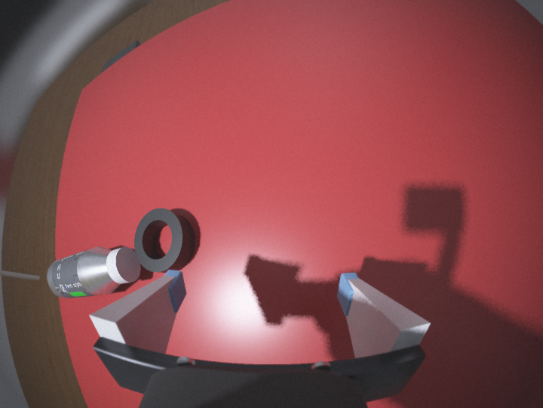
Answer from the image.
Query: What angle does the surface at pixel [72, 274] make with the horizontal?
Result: about 8°
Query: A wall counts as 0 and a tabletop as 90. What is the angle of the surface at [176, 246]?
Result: about 88°
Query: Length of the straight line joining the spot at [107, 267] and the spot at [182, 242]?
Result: about 7 centimetres
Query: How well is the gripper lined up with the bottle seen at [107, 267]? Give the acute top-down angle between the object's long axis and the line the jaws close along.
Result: about 14°
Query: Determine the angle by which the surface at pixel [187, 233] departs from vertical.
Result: about 0°
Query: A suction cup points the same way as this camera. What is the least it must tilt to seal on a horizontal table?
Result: about 20°
